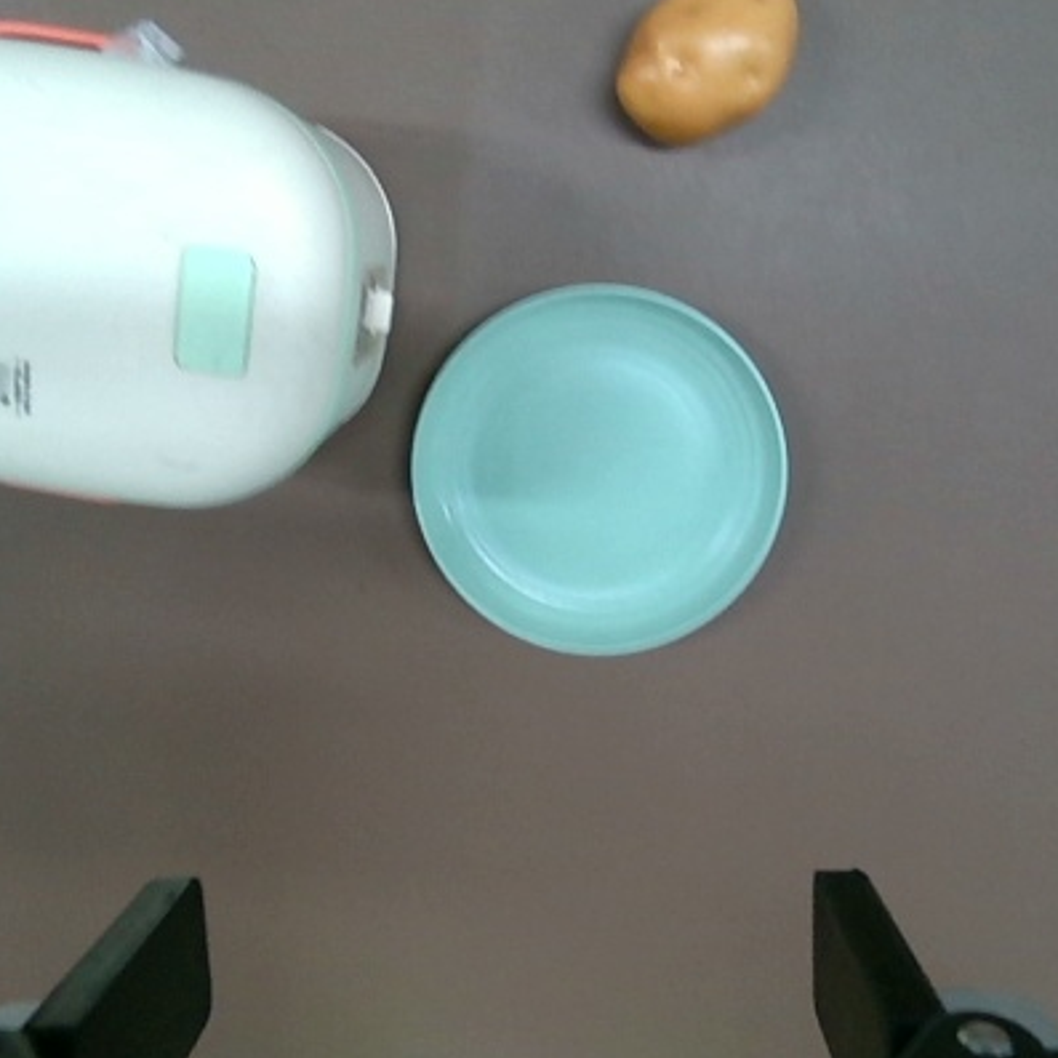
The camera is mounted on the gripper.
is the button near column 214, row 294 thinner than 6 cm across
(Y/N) Y
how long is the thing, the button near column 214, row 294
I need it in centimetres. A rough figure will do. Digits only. 5
